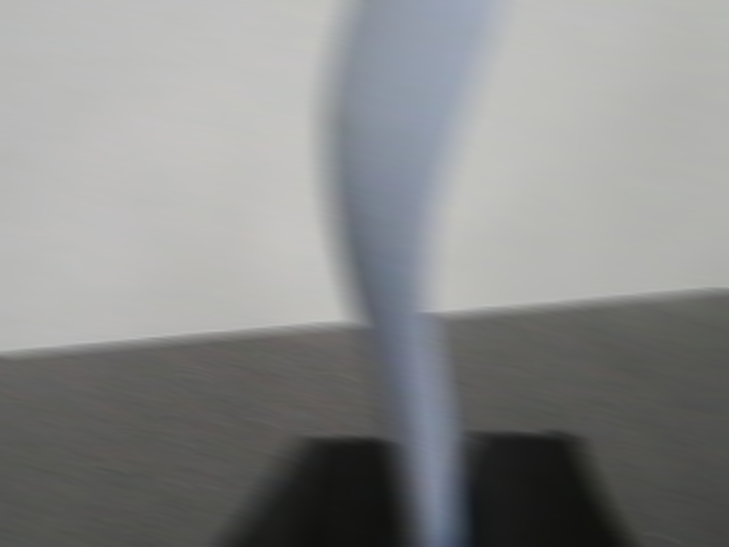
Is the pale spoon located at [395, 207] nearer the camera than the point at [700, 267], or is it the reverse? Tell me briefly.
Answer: The pale spoon located at [395, 207] is nearer the lens.
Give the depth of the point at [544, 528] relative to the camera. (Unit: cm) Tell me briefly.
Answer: About 9.2cm from the camera.
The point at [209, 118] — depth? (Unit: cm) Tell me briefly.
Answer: I'd say 61.9cm.
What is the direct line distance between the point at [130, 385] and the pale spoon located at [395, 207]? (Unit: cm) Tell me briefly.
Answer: 58.4cm or so.
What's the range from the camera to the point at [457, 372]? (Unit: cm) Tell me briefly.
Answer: 65.4cm or so.
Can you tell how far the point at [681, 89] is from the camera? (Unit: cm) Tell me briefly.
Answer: 66.9cm, roughly.
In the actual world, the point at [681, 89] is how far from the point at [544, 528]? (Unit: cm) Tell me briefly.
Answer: Around 63.3cm.
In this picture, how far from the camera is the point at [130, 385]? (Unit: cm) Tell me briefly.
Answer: Approximately 63.9cm.
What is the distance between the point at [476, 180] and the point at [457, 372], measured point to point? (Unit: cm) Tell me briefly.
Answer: About 13.7cm.
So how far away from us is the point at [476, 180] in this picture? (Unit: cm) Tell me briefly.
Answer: 67.5cm from the camera.
